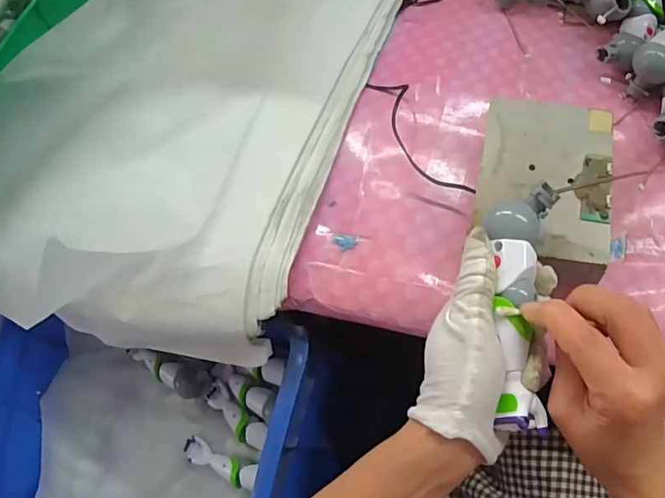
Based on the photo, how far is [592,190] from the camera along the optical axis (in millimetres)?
305

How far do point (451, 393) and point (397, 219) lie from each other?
0.598 ft

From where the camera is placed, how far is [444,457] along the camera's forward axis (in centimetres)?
25.1

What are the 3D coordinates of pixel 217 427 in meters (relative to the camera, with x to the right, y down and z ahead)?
(-0.147, 0.208, 0.584)

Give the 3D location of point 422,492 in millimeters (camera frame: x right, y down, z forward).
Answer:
(46, 135, 259)

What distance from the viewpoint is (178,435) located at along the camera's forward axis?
58.9 cm

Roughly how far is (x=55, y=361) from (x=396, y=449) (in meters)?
0.656

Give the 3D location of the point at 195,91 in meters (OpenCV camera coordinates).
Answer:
(-0.152, -0.167, 0.517)

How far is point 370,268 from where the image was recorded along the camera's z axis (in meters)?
0.393

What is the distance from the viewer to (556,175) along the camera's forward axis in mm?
319

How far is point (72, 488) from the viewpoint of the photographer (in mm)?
612

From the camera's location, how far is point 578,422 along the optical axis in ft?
0.770

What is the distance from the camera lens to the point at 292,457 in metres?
0.459

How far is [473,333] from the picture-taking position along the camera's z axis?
0.837 feet
